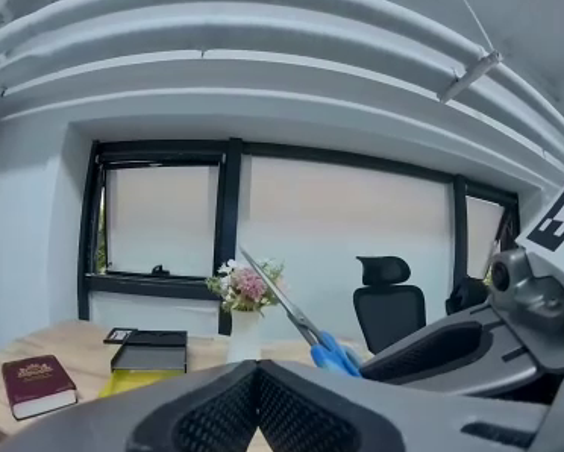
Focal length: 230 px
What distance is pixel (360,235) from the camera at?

Approx. 58.0 in.

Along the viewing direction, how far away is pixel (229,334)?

Approx. 45.4 in.

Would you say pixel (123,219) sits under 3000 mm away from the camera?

Yes.

